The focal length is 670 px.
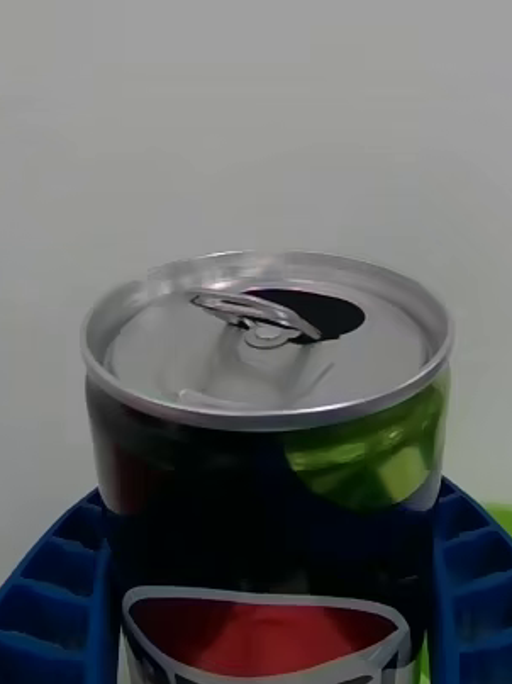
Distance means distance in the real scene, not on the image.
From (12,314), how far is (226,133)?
0.104 metres

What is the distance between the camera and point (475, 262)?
0.320m

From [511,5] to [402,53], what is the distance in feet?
0.197

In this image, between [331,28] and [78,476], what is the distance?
206mm

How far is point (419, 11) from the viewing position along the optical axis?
265 mm

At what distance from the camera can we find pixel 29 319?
24.5cm

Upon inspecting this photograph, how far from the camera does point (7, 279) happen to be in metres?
0.239

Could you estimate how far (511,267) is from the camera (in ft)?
1.083

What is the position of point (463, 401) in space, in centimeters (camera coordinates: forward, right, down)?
(34.9, 10.9, 3.1)

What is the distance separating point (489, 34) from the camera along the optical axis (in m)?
0.280

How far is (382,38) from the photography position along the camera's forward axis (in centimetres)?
26.3

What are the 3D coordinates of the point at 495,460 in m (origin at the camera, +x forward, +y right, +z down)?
(0.376, 0.135, 0.066)

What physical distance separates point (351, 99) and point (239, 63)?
0.049 metres

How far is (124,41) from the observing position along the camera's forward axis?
9.25 inches

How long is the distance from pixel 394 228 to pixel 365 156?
3.6cm

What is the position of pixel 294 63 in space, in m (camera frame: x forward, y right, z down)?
(0.254, 0.015, -0.110)

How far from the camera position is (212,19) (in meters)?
0.242
